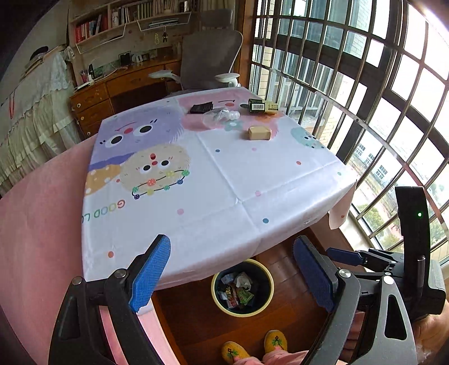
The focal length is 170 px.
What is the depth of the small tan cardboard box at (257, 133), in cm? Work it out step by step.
Physical size ≈ 6.6 cm
Opposite edges: (247, 133), (271, 133)
Apparent size = 271 - 247 = 24 px
Distance = focal length * physical size / apparent size = 170 * 6.6 / 24 = 46.8 cm
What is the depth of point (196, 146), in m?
0.44
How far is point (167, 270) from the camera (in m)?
0.25
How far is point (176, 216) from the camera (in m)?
0.31
